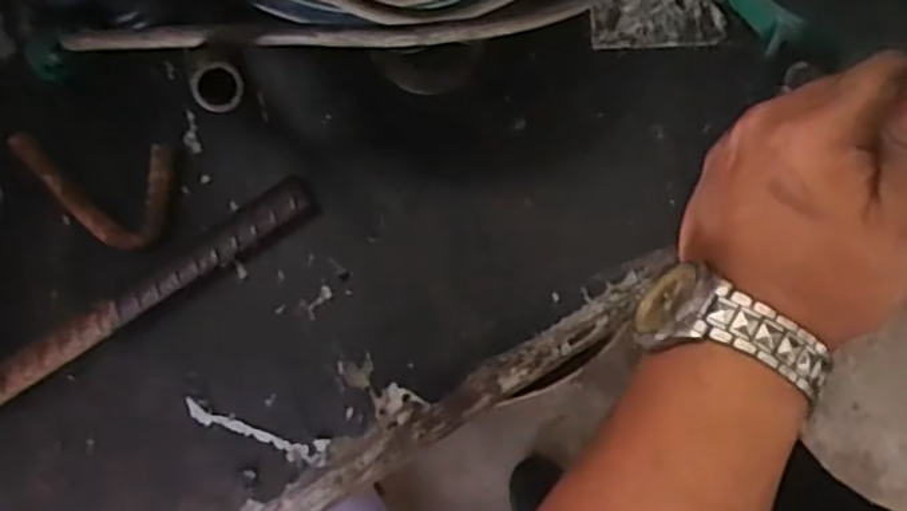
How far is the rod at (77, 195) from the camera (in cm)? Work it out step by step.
Opposite edges: (8, 144), (175, 158)
Actual span ≈ 7.8 cm
Span in pixels = √((175 - 8)² + (158 - 144)²) = 168 px
Focal length ≈ 810 px
Depth = focal length · actual span / span in pixels = 810 · 7.8 / 168 = 37.6 cm
